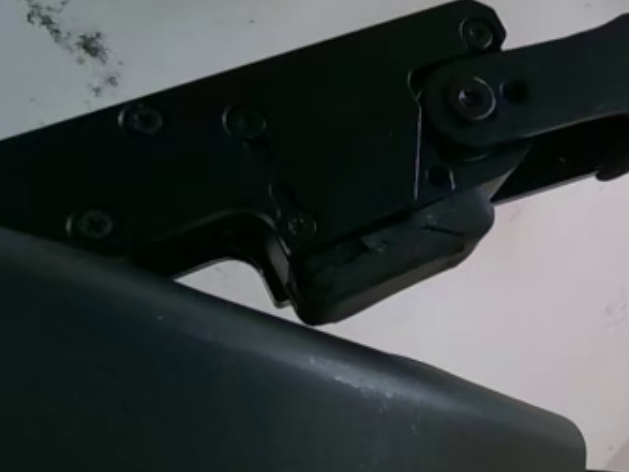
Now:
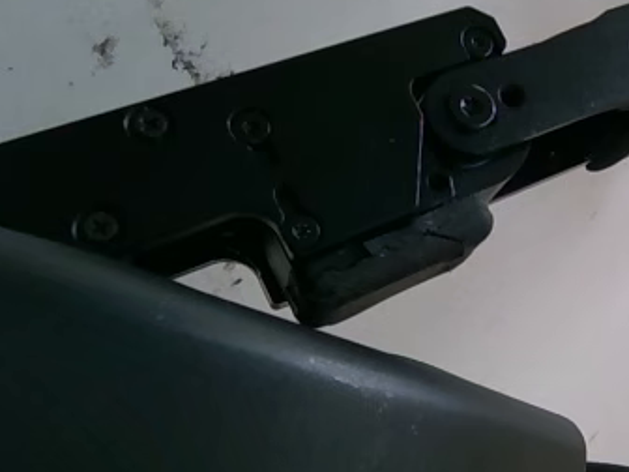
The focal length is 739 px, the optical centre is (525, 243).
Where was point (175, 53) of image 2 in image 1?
[30, 6]
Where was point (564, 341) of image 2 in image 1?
[481, 342]
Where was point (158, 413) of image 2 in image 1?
on the gripper
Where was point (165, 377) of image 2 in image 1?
on the gripper
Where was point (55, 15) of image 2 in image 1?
out of view
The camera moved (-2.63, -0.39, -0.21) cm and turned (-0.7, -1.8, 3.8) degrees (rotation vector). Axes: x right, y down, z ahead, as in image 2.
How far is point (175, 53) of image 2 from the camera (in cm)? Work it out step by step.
Same point in image 1: (30, 6)
Lens distortion: too large to triangulate
Estimated depth: about 15.7 cm
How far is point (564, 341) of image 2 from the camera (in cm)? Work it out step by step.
Same point in image 1: (481, 342)
Lens distortion: small
With the camera's turn undone = (481, 342) rotated by (0.7, 1.8, -3.8) degrees = (511, 335)
Disparity in x = 511 - 564 = -53 px
Pixels from centre = 511 - 525 = -14 px
Depth = (focal length * move right - pixels from centre * move ahead) / disparity = (739 * (-2.63) - (-14) * (-0.21)) / (-53) = (-1943.57 - 2.94) / (-53) = -1946.51 / (-53) = 36.7 cm
